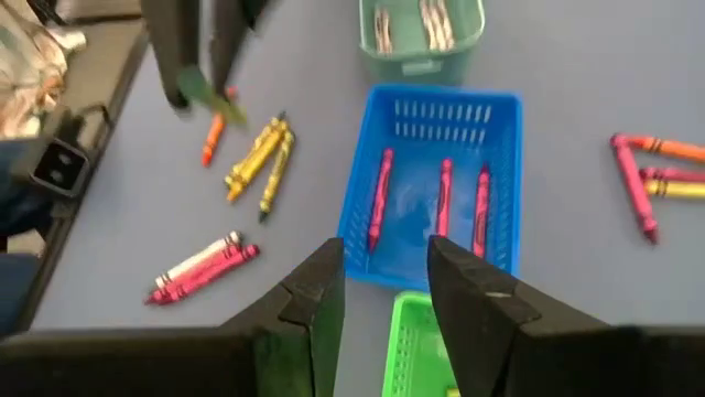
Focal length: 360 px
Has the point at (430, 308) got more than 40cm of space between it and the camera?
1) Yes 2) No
2
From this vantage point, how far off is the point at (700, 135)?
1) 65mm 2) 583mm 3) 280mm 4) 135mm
3
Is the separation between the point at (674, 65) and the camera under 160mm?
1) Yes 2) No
2
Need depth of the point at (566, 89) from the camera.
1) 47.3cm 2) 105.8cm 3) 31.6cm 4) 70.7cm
3
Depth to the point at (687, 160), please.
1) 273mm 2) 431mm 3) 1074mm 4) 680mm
1
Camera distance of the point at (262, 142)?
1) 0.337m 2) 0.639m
1
